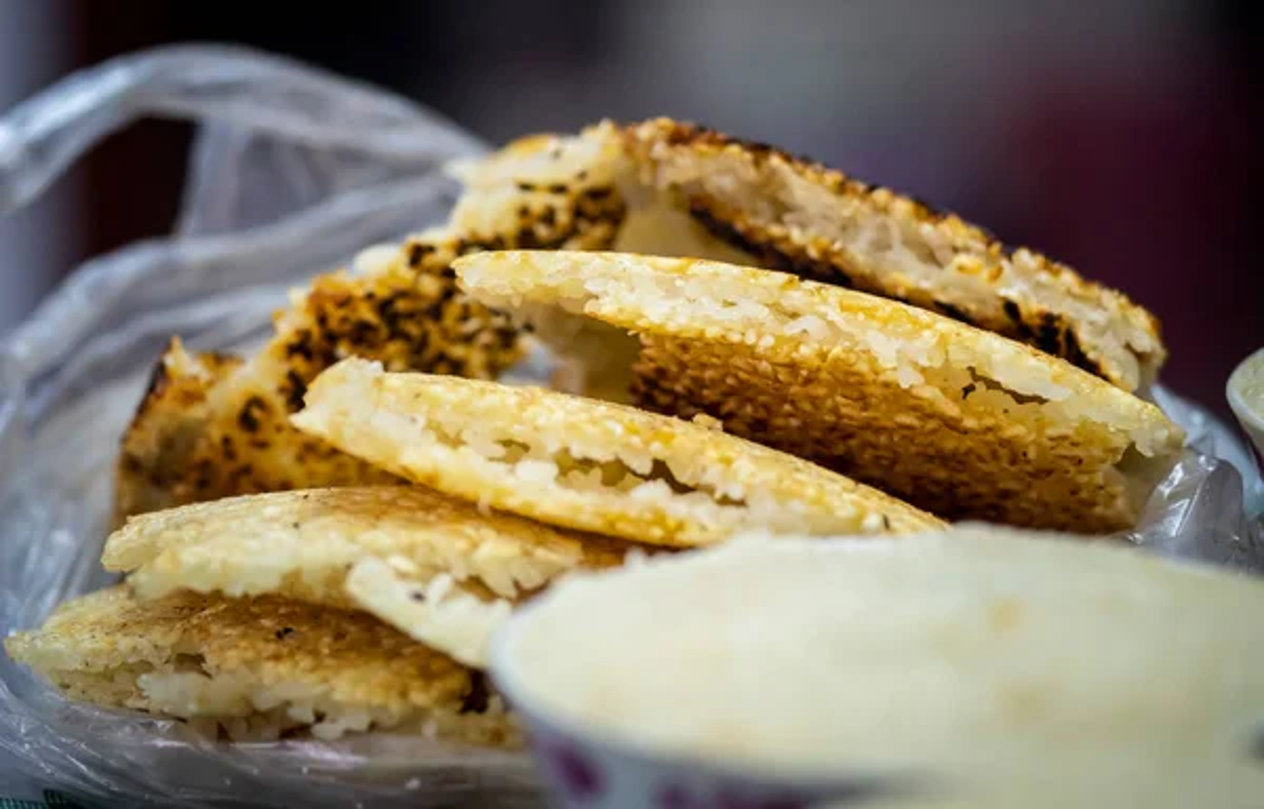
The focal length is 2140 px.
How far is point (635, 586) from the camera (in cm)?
23.6
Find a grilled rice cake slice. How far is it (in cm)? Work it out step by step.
Location: (866, 384)
Endpoints: (456, 264), (1157, 479)
Span in the image = √((1157 − 456)² + (479 − 264)²) = 733 px
Real span ≈ 10.5 cm
Depth = focal length × real span ÷ span in the image = 2140 × 10.5 ÷ 733 = 30.7 cm
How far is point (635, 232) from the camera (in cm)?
39.2
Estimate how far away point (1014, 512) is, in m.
0.342
